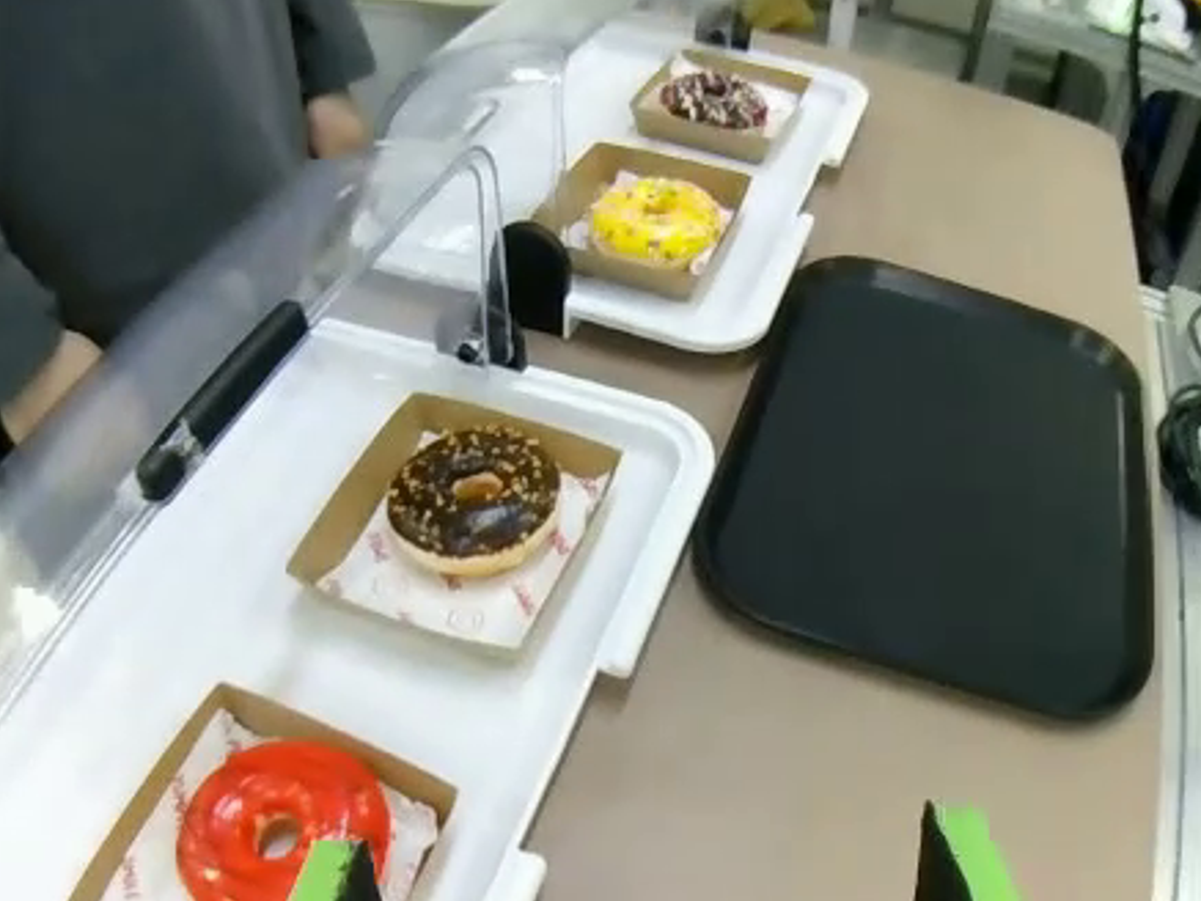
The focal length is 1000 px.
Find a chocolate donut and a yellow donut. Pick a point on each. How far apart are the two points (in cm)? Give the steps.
Chocolate donut: at (707, 94), depth ≈ 79.8 cm
Yellow donut: at (658, 218), depth ≈ 68.1 cm
Gap in the image plane ≈ 16.6 cm
Depth gap = 79.8 - 68.1 = 11.7 cm
Distance = sqrt(gap in the image plane^2 + depth gap^2) = sqrt(16.6^2 + 11.7^2) = 20.3 cm
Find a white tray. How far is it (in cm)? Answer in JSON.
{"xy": [199, 608], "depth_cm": 50.0}
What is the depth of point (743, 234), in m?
0.717
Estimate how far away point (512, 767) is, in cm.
44.8
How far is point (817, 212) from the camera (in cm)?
75.8
